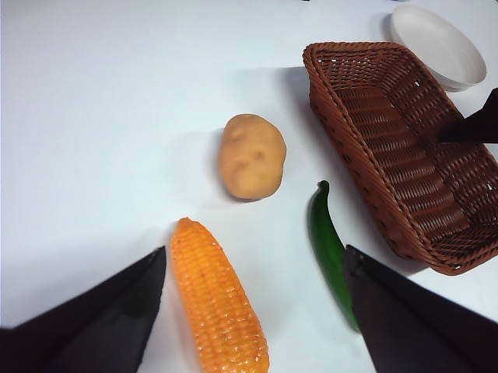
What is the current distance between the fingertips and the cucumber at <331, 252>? 213 millimetres
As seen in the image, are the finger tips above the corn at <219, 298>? yes
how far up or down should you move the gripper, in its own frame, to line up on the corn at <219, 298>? down: 84 millimetres
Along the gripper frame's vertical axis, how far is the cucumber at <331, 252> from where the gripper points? down: 101 millimetres
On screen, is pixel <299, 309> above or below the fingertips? below
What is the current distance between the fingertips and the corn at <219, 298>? 122 millimetres
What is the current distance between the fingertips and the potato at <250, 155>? 183 millimetres
